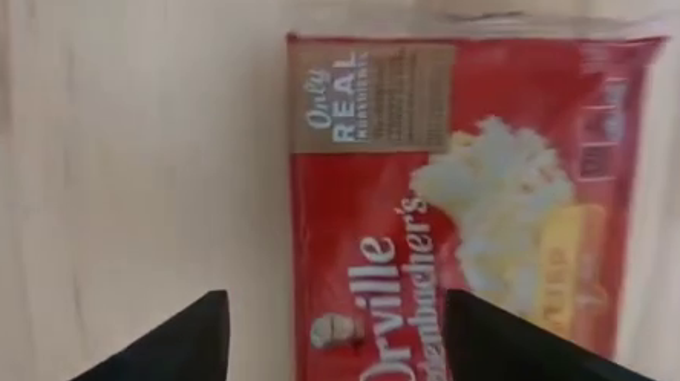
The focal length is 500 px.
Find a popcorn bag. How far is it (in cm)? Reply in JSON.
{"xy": [463, 118], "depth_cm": 13.6}
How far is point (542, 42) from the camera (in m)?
0.137
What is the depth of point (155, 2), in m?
0.134
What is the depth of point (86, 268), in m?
0.148
